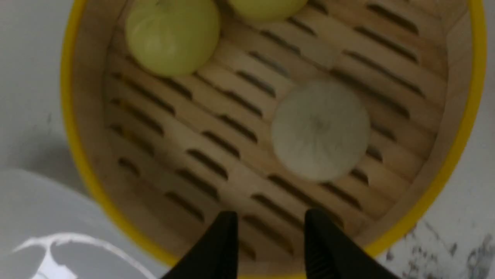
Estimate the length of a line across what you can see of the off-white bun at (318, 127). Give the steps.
True size ≈ 5.5 cm
Edge pixels: (286, 98), (357, 163)
Apparent size = sqrt((357 - 286)^2 + (163 - 98)^2) = 96 px
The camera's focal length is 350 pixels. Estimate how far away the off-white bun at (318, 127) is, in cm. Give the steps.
Depth = focal length * true size / apparent size = 350 * 5.5 / 96 = 20.1 cm
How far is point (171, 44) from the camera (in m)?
0.190
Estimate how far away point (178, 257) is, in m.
0.182
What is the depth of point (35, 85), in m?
0.286
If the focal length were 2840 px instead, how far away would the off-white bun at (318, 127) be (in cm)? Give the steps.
Depth = focal length * true size / apparent size = 2840 * 5.5 / 96 = 162.7 cm
